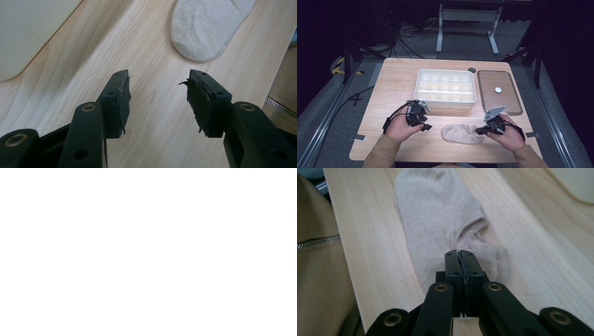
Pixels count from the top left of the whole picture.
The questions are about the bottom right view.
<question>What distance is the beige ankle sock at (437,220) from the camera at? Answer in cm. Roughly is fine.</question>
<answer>17</answer>
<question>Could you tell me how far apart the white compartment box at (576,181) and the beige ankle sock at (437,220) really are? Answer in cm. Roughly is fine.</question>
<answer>14</answer>
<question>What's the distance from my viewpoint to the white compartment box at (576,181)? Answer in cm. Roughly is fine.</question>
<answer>14</answer>
